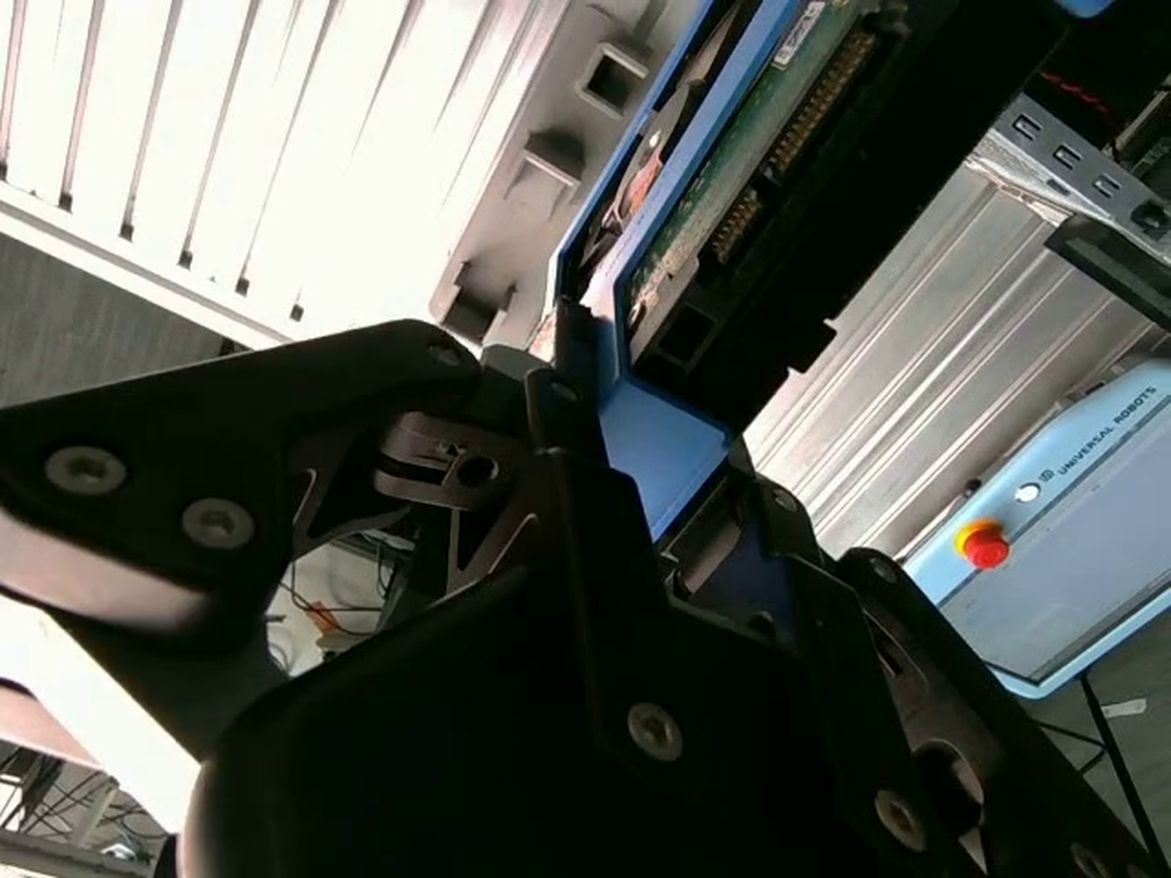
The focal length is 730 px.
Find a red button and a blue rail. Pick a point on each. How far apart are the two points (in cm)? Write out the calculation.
Red button: at (983, 542), depth ≈ 52.8 cm
Blue rail: at (668, 449), depth ≈ 12.9 cm
Difference in the image plane ≈ 28.9 cm
Depth difference = 52.8 - 12.9 = 39.9 cm
Total distance = √(difference in the image plane² + depth difference²) = √(28.9² + 39.9²) = 49.3 cm
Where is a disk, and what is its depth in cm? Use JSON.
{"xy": [732, 174], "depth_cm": 12.4}
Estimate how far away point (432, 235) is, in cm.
47.6
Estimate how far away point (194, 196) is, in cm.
46.5
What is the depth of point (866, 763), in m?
0.076
